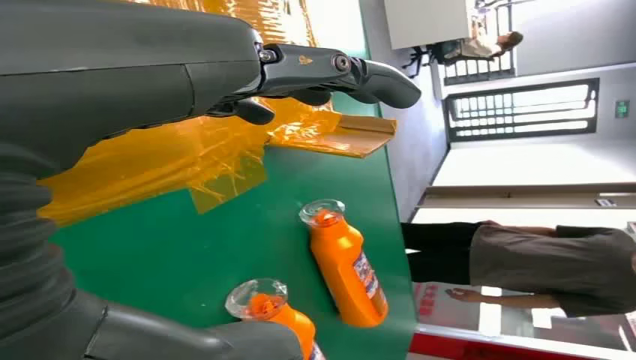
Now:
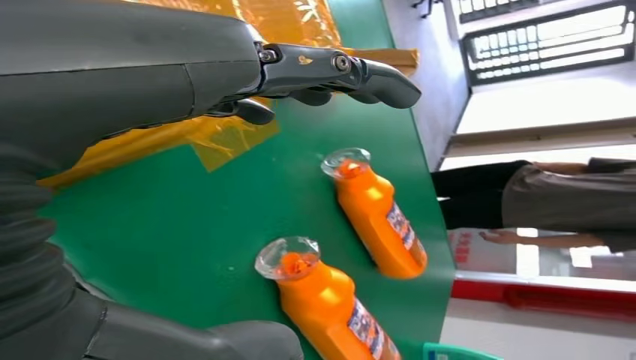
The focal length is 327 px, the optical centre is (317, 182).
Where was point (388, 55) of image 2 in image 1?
[370, 122]
